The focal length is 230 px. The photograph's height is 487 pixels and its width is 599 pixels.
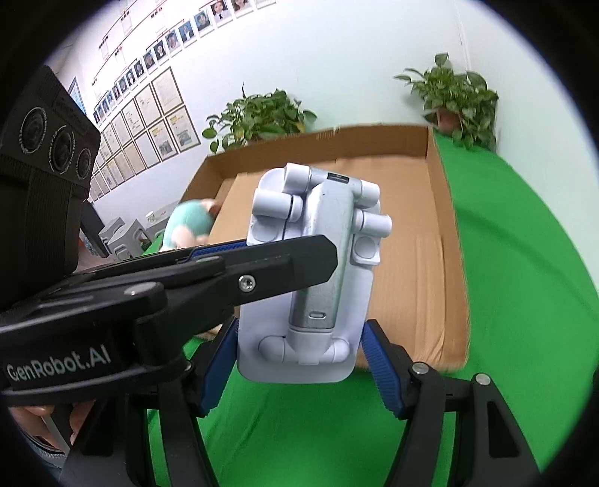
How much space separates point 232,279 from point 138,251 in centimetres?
211.5

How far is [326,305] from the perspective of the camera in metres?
0.102

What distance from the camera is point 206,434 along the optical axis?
0.210m

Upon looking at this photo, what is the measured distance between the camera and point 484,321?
0.225 metres

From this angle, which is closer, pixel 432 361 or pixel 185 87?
pixel 432 361

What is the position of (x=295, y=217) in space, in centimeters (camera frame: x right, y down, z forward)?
(-0.3, -1.9, 10.6)

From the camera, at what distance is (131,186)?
178.0 cm

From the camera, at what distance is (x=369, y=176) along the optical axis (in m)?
0.357

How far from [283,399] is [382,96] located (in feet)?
3.934

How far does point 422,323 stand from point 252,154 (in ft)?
1.378

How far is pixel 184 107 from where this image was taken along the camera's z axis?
3.675 feet

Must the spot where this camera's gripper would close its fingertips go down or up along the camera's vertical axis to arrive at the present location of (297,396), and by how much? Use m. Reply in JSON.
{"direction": "down", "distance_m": 0.124}

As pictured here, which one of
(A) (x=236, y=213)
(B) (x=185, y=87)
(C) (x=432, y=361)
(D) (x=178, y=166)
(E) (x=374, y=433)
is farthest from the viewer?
(D) (x=178, y=166)

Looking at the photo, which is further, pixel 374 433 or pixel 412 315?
pixel 412 315

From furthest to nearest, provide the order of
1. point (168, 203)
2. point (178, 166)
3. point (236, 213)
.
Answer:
point (168, 203) → point (178, 166) → point (236, 213)

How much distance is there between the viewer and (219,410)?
235mm

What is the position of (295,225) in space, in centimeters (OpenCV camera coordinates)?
(-0.3, -1.5, 10.8)

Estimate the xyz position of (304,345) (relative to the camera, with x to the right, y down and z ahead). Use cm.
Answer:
(0.0, 4.1, 10.3)

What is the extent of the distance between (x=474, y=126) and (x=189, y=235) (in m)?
0.978

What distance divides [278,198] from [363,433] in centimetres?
24.0

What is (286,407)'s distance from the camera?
228 millimetres

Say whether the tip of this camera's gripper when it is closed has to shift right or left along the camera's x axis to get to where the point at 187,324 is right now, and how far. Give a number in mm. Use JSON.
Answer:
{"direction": "left", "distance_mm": 31}

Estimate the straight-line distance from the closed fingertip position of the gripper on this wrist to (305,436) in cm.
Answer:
17.3

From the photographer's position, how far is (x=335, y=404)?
21.9 cm

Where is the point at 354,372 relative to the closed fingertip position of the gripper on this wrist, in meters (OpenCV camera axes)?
(0.059, 0.096, 0.111)

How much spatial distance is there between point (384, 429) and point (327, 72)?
1.259 m

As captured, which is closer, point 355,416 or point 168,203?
point 355,416
